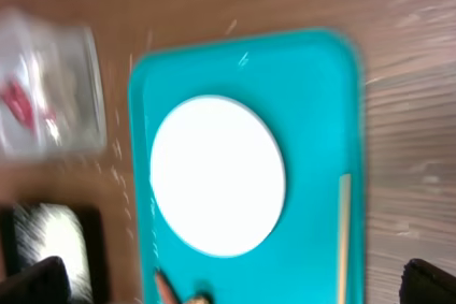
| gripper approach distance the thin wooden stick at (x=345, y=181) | 23.4 centimeters. |
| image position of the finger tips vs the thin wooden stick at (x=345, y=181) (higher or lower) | Lower. |
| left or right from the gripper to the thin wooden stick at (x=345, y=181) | Right. |
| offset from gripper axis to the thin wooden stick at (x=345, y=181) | Right: 11.1 centimeters and down: 10.3 centimeters. |
